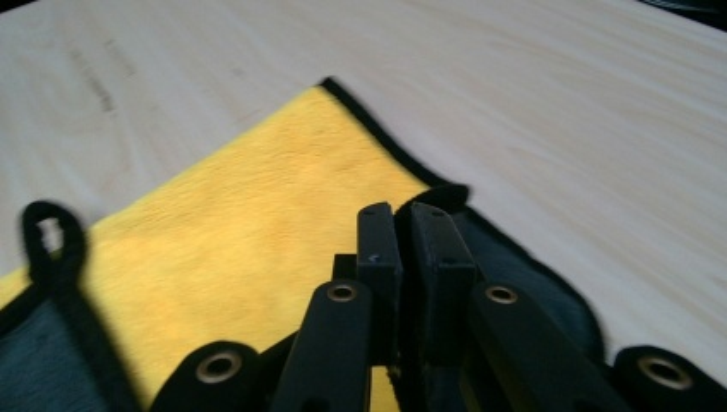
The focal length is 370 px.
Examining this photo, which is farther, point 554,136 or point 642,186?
point 554,136

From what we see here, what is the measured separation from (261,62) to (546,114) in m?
0.187

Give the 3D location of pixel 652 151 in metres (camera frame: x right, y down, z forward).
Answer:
(0.150, -0.028, 0.191)

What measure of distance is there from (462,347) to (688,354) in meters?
0.120

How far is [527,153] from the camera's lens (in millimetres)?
196

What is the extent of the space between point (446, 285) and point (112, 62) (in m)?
0.308

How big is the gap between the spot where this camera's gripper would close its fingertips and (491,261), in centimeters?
6.3

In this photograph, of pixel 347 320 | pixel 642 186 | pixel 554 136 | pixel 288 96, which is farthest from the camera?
pixel 288 96

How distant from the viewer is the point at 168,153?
215 millimetres

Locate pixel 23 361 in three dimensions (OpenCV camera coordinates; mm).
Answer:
(-128, 59, 140)

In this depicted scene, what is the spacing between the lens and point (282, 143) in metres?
0.187

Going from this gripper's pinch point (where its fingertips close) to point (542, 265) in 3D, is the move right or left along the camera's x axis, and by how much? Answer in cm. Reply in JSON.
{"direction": "right", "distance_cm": 6.6}

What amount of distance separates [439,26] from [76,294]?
269 mm

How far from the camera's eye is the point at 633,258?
0.522ft

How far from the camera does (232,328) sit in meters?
0.146

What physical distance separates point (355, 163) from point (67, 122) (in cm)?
19.6

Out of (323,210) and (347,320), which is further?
(323,210)

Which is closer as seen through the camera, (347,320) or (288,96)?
(347,320)

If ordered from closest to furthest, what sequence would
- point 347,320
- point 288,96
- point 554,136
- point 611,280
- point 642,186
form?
point 347,320 < point 611,280 < point 642,186 < point 554,136 < point 288,96

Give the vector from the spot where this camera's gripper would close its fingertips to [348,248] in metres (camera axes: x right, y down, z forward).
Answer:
(-0.015, 0.012, 0.051)

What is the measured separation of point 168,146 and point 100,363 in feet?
0.406

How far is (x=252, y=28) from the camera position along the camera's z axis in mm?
286

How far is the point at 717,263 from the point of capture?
0.510ft

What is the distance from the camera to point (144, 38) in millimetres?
289

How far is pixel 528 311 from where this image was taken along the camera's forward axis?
6.4 cm

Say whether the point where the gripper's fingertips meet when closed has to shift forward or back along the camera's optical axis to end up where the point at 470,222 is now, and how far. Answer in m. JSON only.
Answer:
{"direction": "forward", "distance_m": 0.056}

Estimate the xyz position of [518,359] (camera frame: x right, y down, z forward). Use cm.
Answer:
(2.2, 2.2, 5.3)
